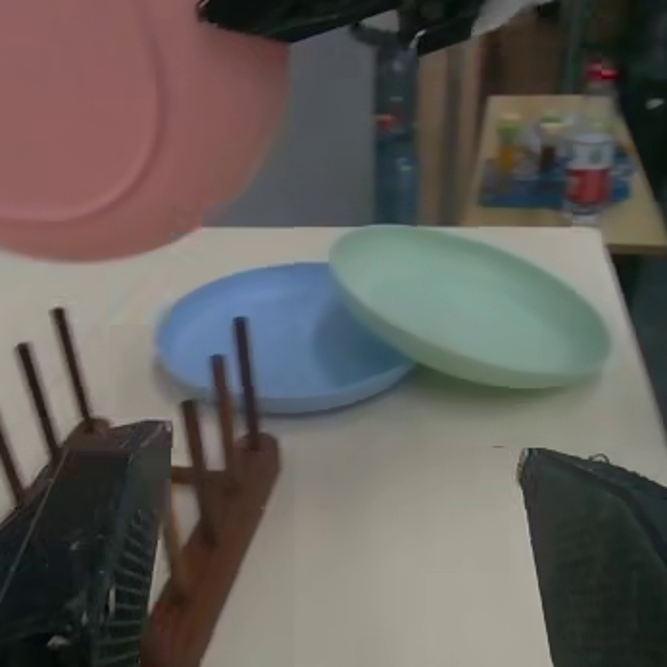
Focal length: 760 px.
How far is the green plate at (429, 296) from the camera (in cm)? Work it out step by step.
Real size ~ 18.3 cm
Opposite edges: (331, 264), (607, 355)
Apparent size = sqrt((607 - 331)**2 + (355 - 264)**2) = 291 px
Distance = focal length * real size / apparent size = 760 * 18.3 / 291 = 47.8 cm
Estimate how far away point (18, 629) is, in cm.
6.2
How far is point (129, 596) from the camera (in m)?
0.076
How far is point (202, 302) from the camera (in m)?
0.536
